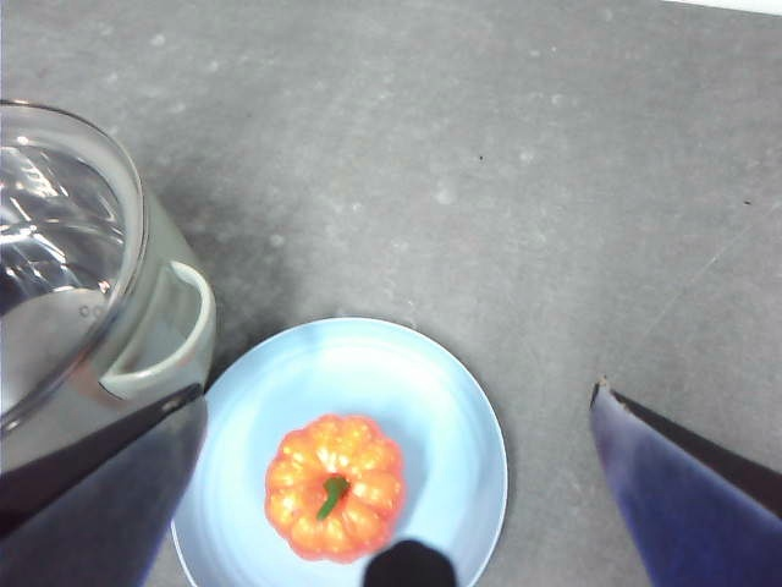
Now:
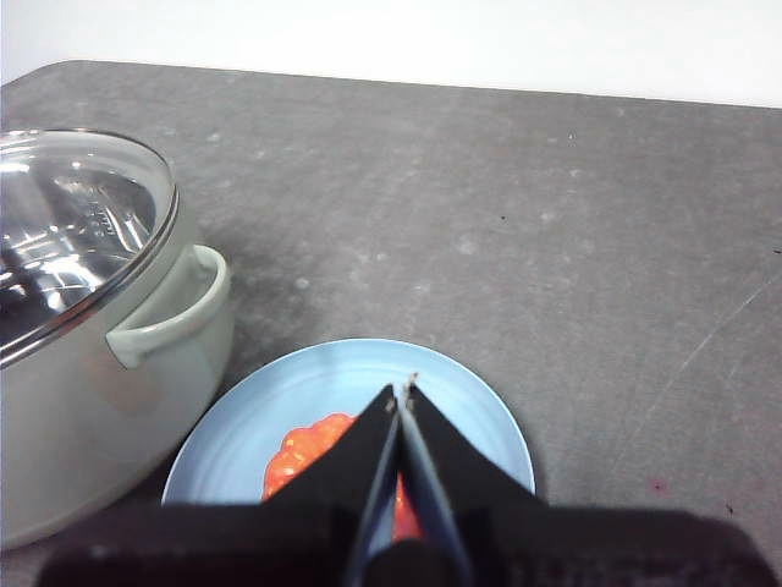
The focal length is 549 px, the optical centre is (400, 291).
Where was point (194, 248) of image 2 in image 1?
[172, 265]
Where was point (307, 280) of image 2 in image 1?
[281, 237]
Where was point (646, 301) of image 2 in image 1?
[617, 261]
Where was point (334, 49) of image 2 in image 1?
out of view
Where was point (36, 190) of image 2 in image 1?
out of view
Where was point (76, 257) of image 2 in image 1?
[35, 228]
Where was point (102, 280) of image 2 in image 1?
[68, 253]
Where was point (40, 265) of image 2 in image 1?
[1, 241]
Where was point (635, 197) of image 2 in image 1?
[616, 133]
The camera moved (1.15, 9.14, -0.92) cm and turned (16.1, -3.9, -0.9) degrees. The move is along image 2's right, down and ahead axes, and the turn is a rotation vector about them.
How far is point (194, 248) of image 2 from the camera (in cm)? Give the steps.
Match in image 1: (172, 265)
Lens distortion: small
Corrected for the turn = (172, 265) rotated by (-16.1, 3.9, 0.9) degrees = (209, 417)
Shift in y = 417 - 248 = 169 px
Pixels from centre = 417 - 291 = 126 px
Depth = (focal length * move down - pixels from centre * move ahead) / shift = (549 * 9.14 - 126 * (-0.92)) / 169 = (5017.86 - (-115.92)) / 169 = 5133.78 / 169 = 30.4 cm
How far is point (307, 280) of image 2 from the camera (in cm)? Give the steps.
Match in image 1: (281, 237)
Lens distortion: small
Corrected for the turn = (281, 237) rotated by (-16.1, 3.9, 0.9) degrees = (318, 391)
Shift in y = 391 - 280 = 111 px
Pixels from centre = 391 - 291 = 100 px
Depth = (focal length * move down - pixels from centre * move ahead) / shift = (549 * 9.14 - 100 * (-0.92)) / 111 = (5017.86 - (-92)) / 111 = 5109.86 / 111 = 46.0 cm
